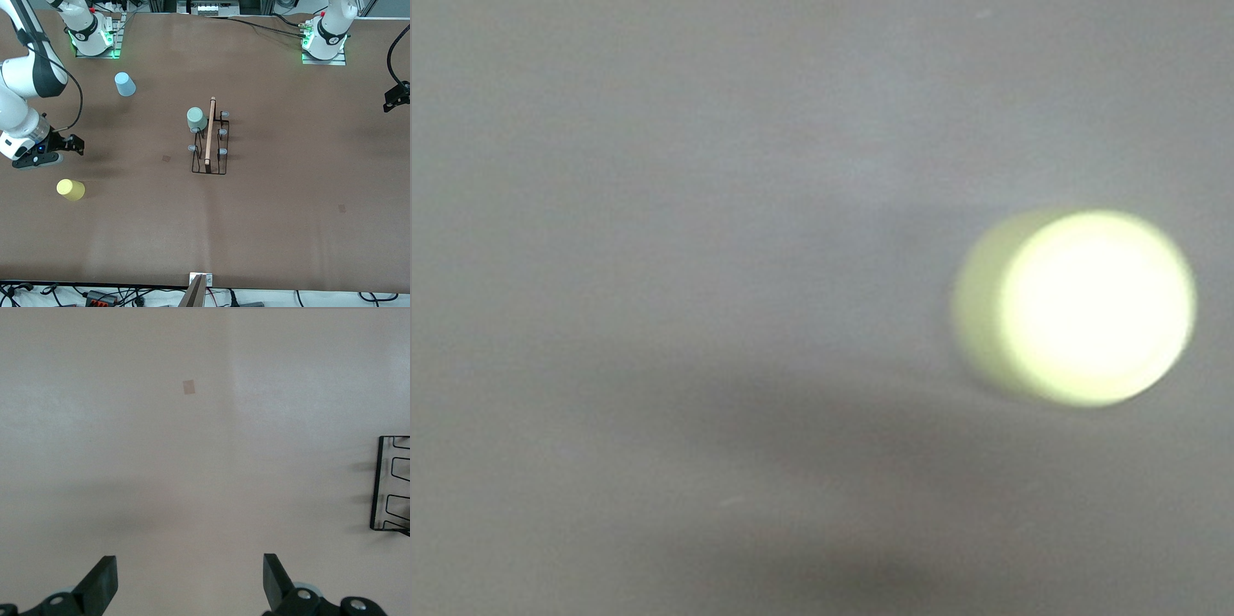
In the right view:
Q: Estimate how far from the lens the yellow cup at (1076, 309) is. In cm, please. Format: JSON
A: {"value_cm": 23.9}
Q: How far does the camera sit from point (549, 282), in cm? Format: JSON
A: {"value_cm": 33.9}
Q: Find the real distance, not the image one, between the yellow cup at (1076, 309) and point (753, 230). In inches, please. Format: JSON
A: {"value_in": 5.4}
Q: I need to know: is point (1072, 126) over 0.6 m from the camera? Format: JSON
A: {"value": false}
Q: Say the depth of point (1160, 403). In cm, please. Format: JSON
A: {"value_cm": 31.5}
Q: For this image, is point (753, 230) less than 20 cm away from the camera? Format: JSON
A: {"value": false}
